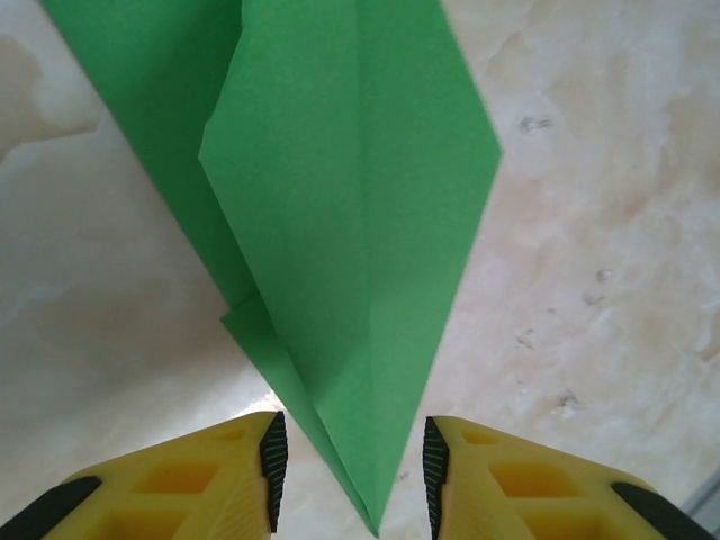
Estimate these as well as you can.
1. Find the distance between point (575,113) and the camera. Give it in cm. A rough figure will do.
16
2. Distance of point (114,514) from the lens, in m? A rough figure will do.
0.06
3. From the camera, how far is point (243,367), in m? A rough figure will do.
0.13
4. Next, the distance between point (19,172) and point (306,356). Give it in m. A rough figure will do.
0.08
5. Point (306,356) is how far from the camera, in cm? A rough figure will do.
11
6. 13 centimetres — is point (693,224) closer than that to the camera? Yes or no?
no
